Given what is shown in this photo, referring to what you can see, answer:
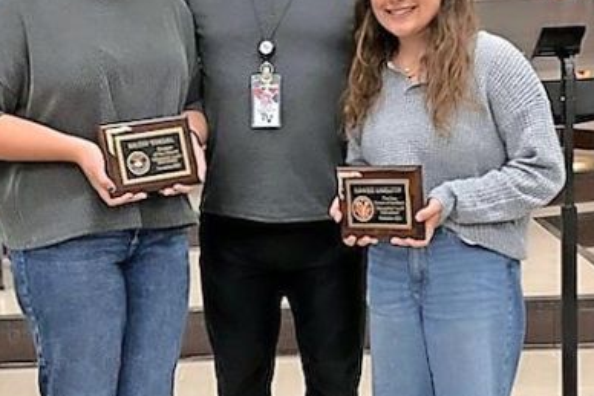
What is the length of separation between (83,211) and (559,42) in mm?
1390

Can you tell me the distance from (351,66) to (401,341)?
54 cm

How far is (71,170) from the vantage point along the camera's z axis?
82.9 inches

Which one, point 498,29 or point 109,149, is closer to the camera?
point 109,149

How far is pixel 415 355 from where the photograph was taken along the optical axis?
219 cm

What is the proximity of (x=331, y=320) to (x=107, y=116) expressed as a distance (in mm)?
634

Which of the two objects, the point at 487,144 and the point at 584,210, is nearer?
the point at 487,144

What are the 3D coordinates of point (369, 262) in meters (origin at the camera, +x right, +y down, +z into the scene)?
(0.14, 0.13, 2.24)

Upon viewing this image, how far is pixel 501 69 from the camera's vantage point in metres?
2.11

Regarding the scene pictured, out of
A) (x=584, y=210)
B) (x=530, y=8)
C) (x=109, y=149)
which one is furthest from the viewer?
(x=584, y=210)

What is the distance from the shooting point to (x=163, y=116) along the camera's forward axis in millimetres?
2144

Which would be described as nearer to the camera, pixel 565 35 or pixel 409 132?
pixel 409 132

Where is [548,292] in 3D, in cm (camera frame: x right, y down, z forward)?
(92, 35, 419)

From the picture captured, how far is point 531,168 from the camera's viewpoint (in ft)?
6.86

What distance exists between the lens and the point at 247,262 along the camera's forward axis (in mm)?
2322

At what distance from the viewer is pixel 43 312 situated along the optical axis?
6.98ft

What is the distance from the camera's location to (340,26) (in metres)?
2.25

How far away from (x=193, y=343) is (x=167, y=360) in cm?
174

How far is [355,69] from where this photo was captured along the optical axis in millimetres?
2161

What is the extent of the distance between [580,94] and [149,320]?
1.47 meters

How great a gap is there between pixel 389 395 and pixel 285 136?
55 cm

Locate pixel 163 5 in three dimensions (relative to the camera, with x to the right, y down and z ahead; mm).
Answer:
(-257, -370, 2174)

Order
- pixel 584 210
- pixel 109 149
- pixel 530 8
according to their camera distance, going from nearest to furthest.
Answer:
1. pixel 109 149
2. pixel 530 8
3. pixel 584 210
